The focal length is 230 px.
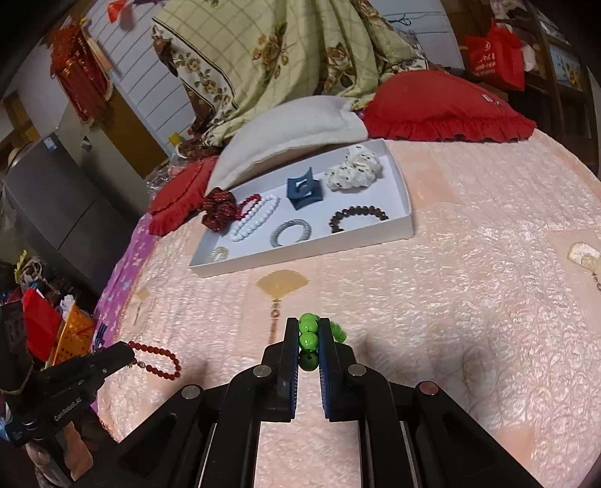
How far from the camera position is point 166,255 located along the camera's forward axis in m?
0.51

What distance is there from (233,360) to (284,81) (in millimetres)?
939

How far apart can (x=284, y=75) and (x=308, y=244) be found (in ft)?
2.76

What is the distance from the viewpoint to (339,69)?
2.166ft

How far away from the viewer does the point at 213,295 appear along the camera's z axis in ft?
1.08

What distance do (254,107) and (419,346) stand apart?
41.39 inches

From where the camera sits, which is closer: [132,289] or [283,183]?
[283,183]

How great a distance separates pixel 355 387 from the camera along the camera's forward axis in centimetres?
7.2

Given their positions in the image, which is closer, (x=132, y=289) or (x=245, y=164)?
(x=245, y=164)

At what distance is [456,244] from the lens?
0.669 ft

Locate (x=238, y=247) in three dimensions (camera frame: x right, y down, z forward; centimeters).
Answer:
(-10.6, -3.3, 37.3)

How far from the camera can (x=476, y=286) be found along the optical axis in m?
0.17

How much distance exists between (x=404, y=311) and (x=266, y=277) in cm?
18.0

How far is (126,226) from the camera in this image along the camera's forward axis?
1.29 meters

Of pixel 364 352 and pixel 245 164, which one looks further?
pixel 245 164

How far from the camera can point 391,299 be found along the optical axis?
207 mm

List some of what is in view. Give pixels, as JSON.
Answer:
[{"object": "green bead bracelet", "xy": [308, 337]}]

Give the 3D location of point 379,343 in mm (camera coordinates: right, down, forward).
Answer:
(67, 67, 187)
